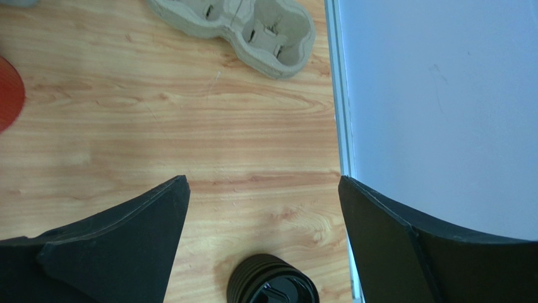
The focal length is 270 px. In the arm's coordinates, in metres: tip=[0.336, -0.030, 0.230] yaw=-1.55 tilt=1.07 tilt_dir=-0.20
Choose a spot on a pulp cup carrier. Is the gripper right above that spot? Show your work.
Pulp cup carrier: at (252, 25)
Where the gripper would land: (202, 187)
Offset right in the picture ≈ 0.052 m
Offset up in the picture ≈ 0.214 m
Picture right, in the arm's axes = (cos(yaw), sin(yaw)) = (cos(-1.55), sin(-1.55)) = (0.021, -1.000)
Picture up, in the arm's axes = (-sin(yaw), cos(yaw)) = (1.000, 0.021)
Move = offset right × picture right + offset up × picture up = 0.052 × (0.021, -1.000) + 0.214 × (1.000, 0.021) = (0.215, -0.048) m
Goal = tip + move = (0.336, -0.030) + (0.215, -0.048) = (0.551, -0.078) m
Distance to move = √(0.215² + (-0.048)²) = 0.220 m
Lined up (within 0.02 m)? 0.220 ≥ 0.02, so no
